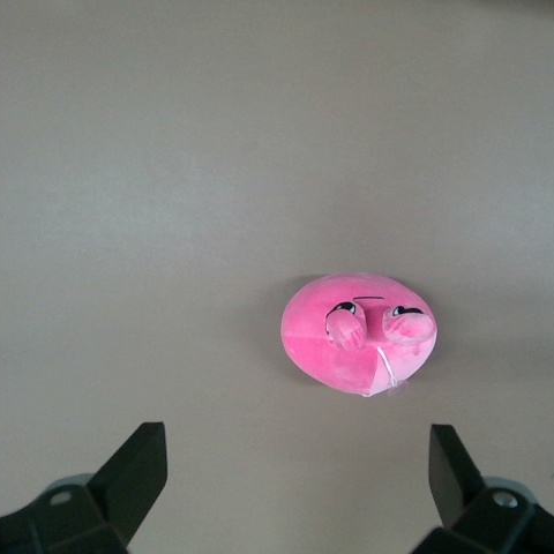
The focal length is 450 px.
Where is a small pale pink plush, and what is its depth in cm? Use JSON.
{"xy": [359, 331], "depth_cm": 44.5}
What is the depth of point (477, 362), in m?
0.65
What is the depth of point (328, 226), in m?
0.62
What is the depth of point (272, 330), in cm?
63.4
